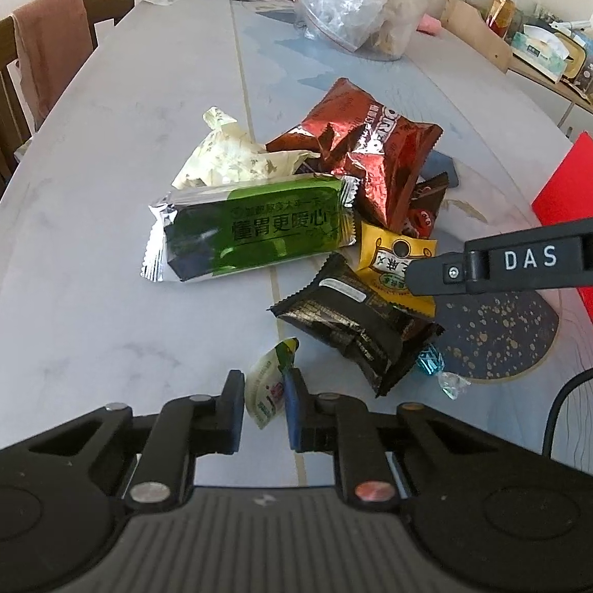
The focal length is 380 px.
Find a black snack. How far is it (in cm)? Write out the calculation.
Pixel: (337, 308)
Opposite edges: (310, 283), (413, 365)
Apparent span = √((413 − 310)² + (365 − 283)²) = 132 px
Physical span ≈ 6.8 cm
Distance = focal length × physical span ÷ apparent span = 380 × 6.8 ÷ 132 = 19.6 cm
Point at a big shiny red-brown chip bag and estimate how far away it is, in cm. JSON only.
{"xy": [363, 139], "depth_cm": 20.9}
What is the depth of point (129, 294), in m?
0.20
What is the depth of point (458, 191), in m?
0.31
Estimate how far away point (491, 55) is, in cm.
66.6
